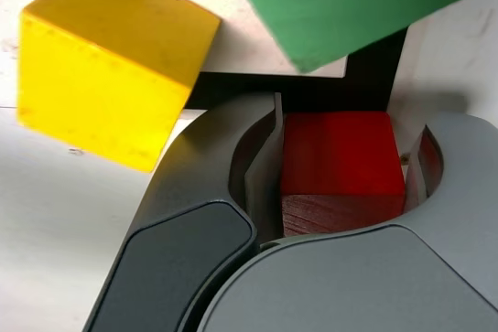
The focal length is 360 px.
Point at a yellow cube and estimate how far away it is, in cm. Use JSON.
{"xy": [107, 94], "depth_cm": 8.8}
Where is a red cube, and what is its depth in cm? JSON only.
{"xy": [342, 160], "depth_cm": 11.3}
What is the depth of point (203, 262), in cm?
6.5
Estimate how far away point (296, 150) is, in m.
0.118
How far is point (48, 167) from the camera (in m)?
0.171
